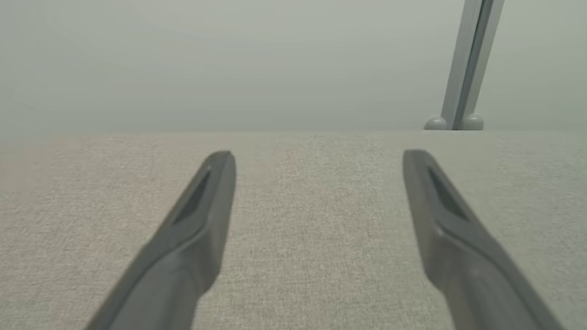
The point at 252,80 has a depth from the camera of 70 cm.
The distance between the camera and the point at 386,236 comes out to 28 cm.
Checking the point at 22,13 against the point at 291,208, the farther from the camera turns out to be the point at 22,13.
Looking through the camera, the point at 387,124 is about 75 cm away.
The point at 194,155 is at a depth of 38 cm.
